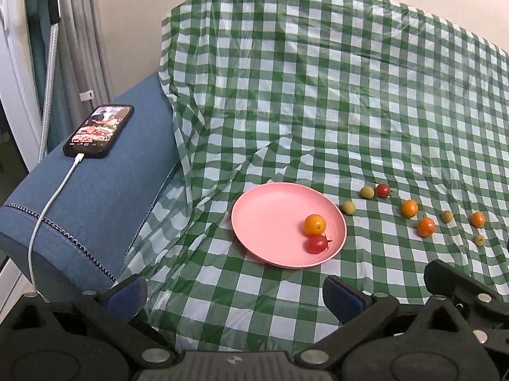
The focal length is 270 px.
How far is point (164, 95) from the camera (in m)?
0.532
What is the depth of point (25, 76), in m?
0.669
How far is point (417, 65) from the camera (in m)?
0.564
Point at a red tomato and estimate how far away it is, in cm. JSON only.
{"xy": [316, 244], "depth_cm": 41.2}
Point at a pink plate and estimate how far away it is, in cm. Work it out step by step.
Location: (265, 219)
Edges: (232, 209), (345, 241)
Span in the image = √((345 − 232)² + (241 − 209)²) = 117 px
Actual span ≈ 19.7 cm
Depth = focal length × actual span ÷ span in the image = 270 × 19.7 ÷ 117 = 45.5 cm
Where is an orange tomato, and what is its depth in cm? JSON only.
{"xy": [314, 224], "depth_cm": 43.1}
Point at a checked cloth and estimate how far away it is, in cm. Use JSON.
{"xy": [353, 97], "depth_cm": 62.9}
